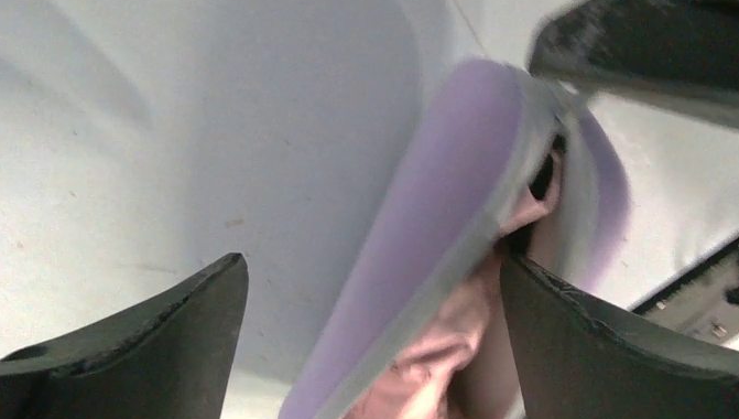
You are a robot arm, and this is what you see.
<question>Is the spot at pixel (584, 337) more than 200 mm from where the picture was taken?</question>
<answer>no</answer>
<question>Distance from camera to the spot at pixel (738, 161): does it exceed 460 mm?</question>
<answer>no</answer>
<question>Has the spot at pixel (30, 224) got more than 300 mm of space between it and the camera?</question>
<answer>no</answer>
<question>the camera and the spot at pixel (171, 367) less than 46 mm apart?</question>
<answer>no</answer>
<question>Looking at this photo, what's the depth of the spot at pixel (665, 386) in millimeters?</question>
<answer>63 mm</answer>
